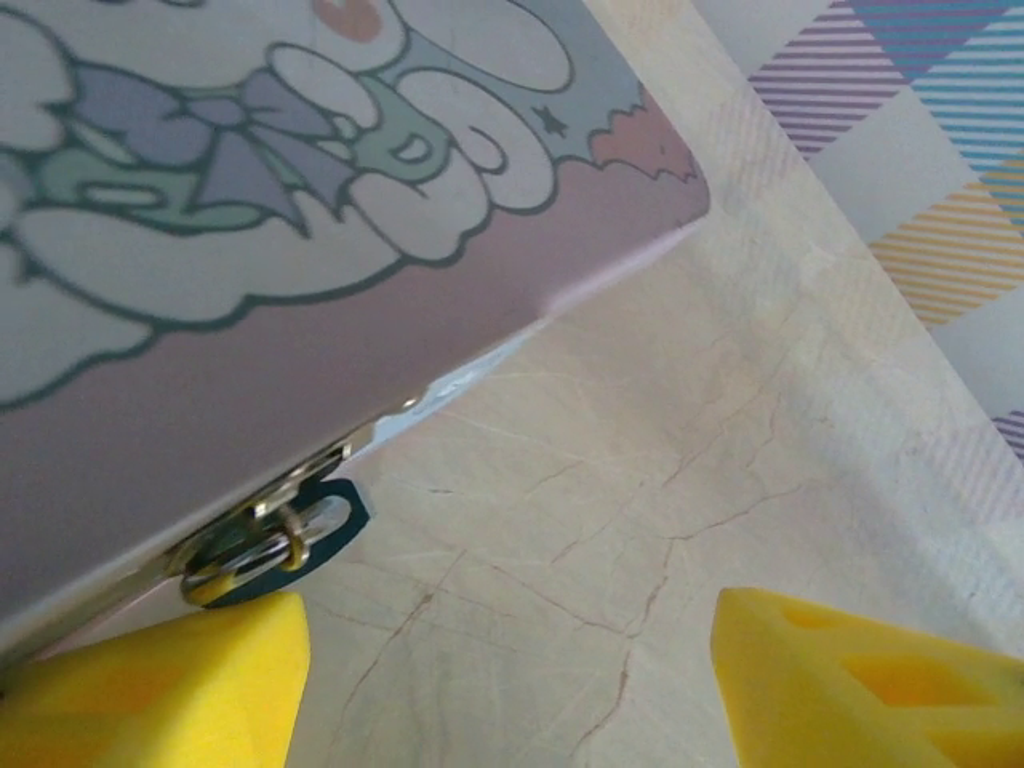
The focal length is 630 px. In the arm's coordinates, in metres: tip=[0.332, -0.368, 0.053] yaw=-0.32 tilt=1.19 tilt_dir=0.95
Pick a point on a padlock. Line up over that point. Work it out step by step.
Padlock: pixel (306, 525)
Spot straight below the gripper: (398, 667)
Gap right in the picture ≈ -0.031 m
Gap up in the picture ≈ 0.011 m
Picture right, in the arm's axes = (cos(yaw), sin(yaw)) = (cos(-0.32), sin(-0.32)) = (0.949, -0.315)
Picture up, in the arm's axes = (-sin(yaw), cos(yaw)) = (0.315, 0.949)
Move = gap right * picture right + gap up * picture up = -0.031 * (0.949, -0.315) + 0.011 * (0.315, 0.949) = (-0.026, 0.020) m
Target = tip + move = (0.332, -0.368) + (-0.026, 0.020) = (0.306, -0.348) m
Distance to move = sqrt((-0.026)^2 + 0.020^2) = 0.033 m
Lined up to begin with (within 0.02 m)? 0.033 >= 0.02, so no
